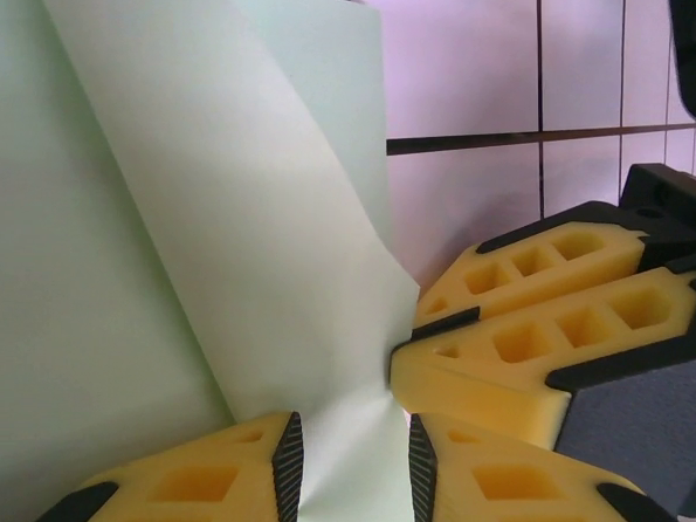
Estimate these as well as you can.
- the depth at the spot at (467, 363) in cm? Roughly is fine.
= 10
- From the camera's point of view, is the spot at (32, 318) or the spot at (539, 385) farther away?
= spot at (539, 385)
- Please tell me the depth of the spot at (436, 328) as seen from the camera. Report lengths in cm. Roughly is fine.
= 11
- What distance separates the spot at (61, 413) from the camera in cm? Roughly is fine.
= 7
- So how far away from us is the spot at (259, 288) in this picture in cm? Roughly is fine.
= 9
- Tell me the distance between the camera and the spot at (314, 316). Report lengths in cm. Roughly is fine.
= 9
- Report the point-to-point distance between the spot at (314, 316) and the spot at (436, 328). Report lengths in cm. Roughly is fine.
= 3
